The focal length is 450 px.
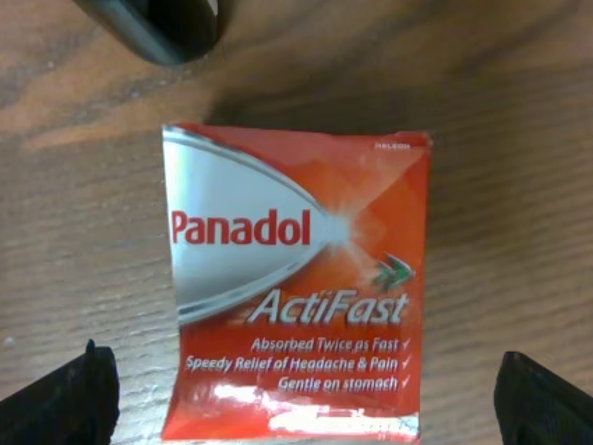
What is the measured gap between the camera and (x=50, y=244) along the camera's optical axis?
0.499ft

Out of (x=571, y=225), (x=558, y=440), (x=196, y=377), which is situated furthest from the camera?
(x=571, y=225)

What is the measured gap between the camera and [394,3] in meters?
0.15

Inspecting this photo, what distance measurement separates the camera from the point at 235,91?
0.487ft

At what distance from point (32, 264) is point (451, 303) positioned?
139mm

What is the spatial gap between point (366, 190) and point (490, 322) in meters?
0.07

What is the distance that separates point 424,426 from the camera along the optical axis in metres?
0.15

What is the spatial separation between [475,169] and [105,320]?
131 millimetres

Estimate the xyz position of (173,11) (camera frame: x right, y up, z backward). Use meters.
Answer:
(-0.032, 0.055, -0.118)

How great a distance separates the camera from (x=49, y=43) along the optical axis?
0.497ft

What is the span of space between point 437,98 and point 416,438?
10.2cm

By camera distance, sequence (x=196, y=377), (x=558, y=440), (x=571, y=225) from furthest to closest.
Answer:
1. (x=571, y=225)
2. (x=196, y=377)
3. (x=558, y=440)

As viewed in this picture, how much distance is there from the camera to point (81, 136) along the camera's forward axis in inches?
5.96

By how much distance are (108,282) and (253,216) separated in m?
0.07

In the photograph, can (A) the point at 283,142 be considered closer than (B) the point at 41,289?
Yes

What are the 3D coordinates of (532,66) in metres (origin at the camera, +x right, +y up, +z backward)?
(0.076, 0.051, -0.144)

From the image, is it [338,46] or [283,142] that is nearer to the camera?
[283,142]

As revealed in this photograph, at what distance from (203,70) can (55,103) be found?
51mm

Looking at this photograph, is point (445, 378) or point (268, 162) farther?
point (445, 378)

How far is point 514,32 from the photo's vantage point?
144mm

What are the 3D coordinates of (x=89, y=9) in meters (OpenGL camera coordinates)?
(-0.049, 0.051, -0.108)

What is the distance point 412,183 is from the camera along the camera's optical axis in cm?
11.7

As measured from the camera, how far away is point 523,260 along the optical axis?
14.5 centimetres
